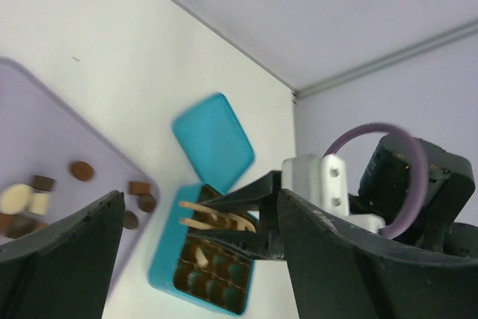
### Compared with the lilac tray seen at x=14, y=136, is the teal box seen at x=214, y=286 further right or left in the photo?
Right.

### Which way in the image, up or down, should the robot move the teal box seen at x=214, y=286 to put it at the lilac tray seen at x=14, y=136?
Up.

